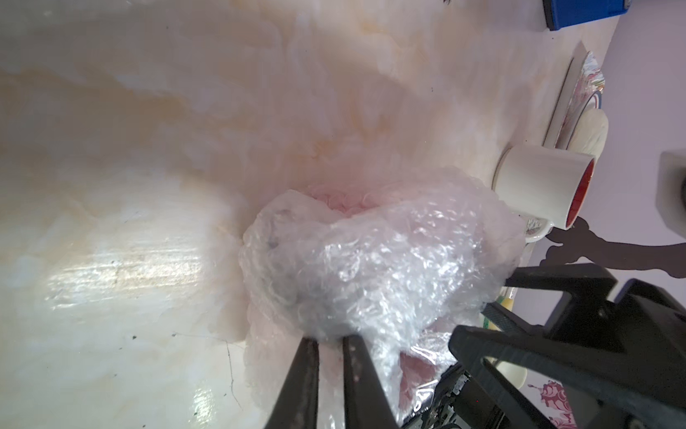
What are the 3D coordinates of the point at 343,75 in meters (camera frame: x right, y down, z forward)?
(0.000, -0.076, 0.157)

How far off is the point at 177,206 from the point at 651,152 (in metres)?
0.837

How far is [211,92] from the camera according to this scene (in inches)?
4.48

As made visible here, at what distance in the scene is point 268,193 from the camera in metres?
0.149

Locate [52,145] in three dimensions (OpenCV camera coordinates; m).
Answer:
(-0.099, -0.022, 0.087)

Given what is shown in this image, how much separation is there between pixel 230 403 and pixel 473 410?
45.6 centimetres

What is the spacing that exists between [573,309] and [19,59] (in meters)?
0.267

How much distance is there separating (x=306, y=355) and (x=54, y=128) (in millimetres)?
109

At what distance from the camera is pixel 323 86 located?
15.1 cm

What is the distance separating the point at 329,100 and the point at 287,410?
13.8cm

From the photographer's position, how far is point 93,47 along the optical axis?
0.279ft

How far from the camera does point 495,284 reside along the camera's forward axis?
6.20 inches

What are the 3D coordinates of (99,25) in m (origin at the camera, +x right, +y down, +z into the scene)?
(-0.082, -0.059, 0.084)

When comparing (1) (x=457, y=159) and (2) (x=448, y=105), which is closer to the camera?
(2) (x=448, y=105)

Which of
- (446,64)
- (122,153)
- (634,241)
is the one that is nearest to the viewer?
(122,153)

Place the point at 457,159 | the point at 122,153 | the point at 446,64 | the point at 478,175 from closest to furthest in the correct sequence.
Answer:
the point at 122,153
the point at 446,64
the point at 457,159
the point at 478,175

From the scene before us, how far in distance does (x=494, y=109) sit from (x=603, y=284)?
20.3cm

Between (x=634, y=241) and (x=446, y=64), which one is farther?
(x=634, y=241)

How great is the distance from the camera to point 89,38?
0.084 m

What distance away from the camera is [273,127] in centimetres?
13.8

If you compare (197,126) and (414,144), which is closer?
(197,126)

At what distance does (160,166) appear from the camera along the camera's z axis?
11.0cm

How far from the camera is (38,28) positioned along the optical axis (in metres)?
0.076
